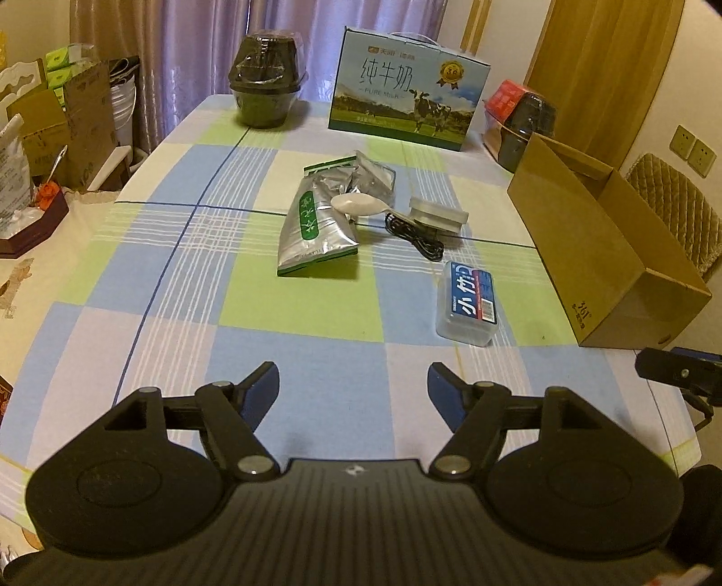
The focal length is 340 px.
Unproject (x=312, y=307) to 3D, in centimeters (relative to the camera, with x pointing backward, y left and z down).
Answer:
(-30.6, 3.8, 1.7)

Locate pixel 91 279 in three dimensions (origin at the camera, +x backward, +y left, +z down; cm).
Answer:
(-27.2, 27.3, -0.9)

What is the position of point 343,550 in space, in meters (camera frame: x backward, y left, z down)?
(-0.040, 0.002, 0.040)

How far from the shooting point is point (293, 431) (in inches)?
8.84

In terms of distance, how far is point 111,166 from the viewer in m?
0.97

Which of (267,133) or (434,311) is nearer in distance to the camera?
(434,311)

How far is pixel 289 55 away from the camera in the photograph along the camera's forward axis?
17.83 inches

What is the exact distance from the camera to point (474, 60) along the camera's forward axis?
18.83 inches

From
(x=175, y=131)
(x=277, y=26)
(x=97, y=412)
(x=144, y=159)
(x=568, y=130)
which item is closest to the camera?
(x=97, y=412)

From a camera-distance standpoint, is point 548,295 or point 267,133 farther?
point 267,133

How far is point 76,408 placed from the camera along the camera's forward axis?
0.19m

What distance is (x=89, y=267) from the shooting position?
0.920ft

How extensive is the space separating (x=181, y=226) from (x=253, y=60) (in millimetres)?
308

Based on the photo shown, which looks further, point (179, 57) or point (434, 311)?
point (179, 57)

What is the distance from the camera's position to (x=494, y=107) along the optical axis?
599 mm

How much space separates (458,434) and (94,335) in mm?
304

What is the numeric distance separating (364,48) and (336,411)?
1.792ft

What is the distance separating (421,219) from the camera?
37.7 cm

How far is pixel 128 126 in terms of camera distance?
1.13 metres

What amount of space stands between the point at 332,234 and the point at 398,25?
133.5 cm

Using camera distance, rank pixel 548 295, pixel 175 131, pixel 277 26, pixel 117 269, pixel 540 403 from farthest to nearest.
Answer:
1. pixel 277 26
2. pixel 175 131
3. pixel 548 295
4. pixel 117 269
5. pixel 540 403

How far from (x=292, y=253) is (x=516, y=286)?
0.882 feet

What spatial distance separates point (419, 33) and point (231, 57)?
820 mm
